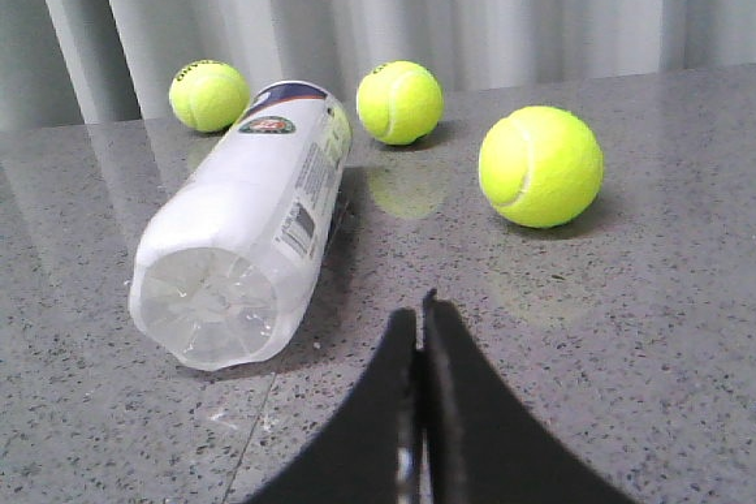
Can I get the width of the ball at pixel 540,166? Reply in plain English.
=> 2.6 in wide.
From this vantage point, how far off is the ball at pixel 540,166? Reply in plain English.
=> The ball at pixel 540,166 sits about 12.8 in away.
